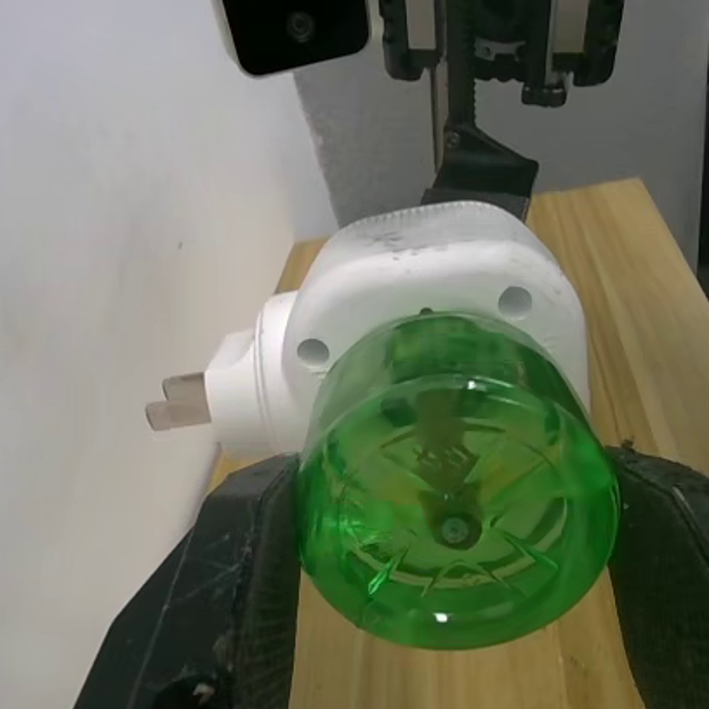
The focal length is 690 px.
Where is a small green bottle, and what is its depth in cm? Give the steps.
Location: (459, 511)
Endpoints: (457, 315), (457, 647)
Apparent size = 647 - 315 = 332 px
Physical size ≈ 4.4 cm
Depth = focal length · physical size / apparent size = 690 · 4.4 / 332 = 9.1 cm
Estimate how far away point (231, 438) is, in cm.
12.1
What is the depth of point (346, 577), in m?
0.09
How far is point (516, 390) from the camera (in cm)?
8.1
